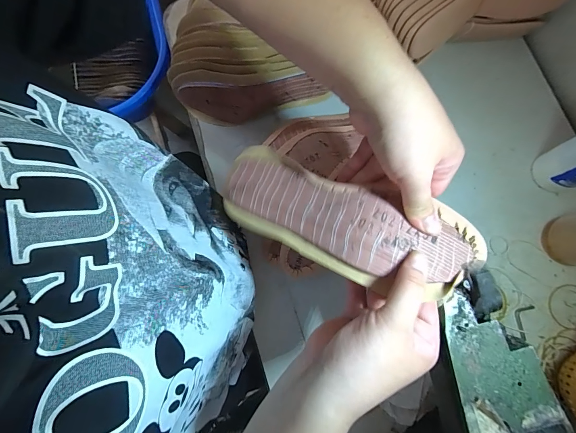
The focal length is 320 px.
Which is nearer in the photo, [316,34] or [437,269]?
[316,34]

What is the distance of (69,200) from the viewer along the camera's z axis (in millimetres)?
175

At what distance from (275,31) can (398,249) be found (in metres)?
0.178

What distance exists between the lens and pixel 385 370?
205 millimetres

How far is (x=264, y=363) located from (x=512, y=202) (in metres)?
0.399

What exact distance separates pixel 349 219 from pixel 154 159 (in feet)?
0.560

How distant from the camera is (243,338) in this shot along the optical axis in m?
0.381

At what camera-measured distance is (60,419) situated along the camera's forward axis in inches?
5.79

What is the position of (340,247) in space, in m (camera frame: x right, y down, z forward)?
(0.042, 0.025, 0.259)

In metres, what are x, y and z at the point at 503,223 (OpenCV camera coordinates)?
(0.294, 0.009, 0.438)

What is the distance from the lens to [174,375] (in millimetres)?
211

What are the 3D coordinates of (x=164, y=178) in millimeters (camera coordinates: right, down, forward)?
(-109, -34, 285)

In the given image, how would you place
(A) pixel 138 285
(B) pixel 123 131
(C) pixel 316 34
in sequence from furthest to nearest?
(B) pixel 123 131, (A) pixel 138 285, (C) pixel 316 34

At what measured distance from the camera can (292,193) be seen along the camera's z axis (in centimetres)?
29.3

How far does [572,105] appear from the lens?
44.7 cm

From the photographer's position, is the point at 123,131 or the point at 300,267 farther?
the point at 300,267

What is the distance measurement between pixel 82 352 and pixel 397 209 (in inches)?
8.97

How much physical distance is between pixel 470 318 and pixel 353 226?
11.5cm

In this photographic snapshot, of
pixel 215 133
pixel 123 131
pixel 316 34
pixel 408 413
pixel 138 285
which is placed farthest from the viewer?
pixel 215 133

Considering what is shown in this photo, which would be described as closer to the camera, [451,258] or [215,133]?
[451,258]

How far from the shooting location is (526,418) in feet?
0.763

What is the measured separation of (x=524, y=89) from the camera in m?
0.471

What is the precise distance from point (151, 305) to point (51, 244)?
70 millimetres
